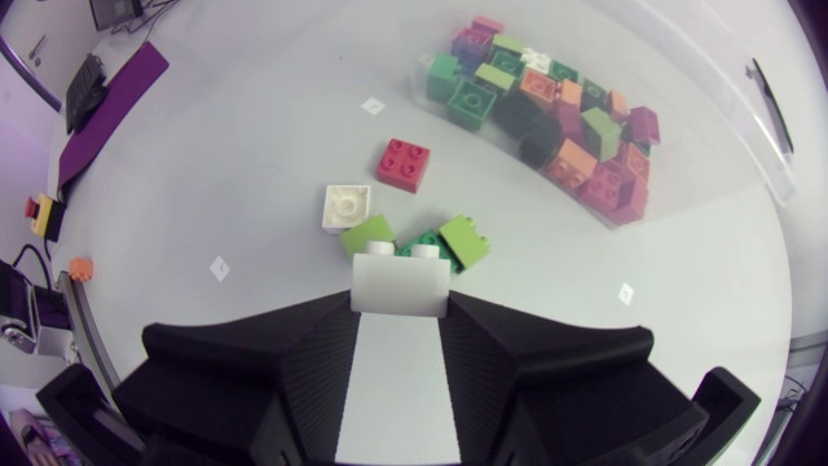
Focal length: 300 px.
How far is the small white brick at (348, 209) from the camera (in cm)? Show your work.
Actual span ≈ 3.2 cm
Edge pixels: (324, 209), (369, 209)
Apparent span = 369 - 324 = 45 px
Depth = focal length × actual span / apparent span = 300 × 3.2 / 45 = 21.3 cm
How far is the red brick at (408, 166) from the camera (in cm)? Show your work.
Actual span ≈ 3.3 cm
Edge pixels: (381, 157), (424, 172)
Apparent span = √((424 - 381)² + (172 - 157)²) = 46 px
Depth = focal length × actual span / apparent span = 300 × 3.3 / 46 = 21.5 cm
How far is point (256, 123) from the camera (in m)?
0.258
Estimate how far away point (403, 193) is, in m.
0.227
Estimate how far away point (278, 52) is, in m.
0.293
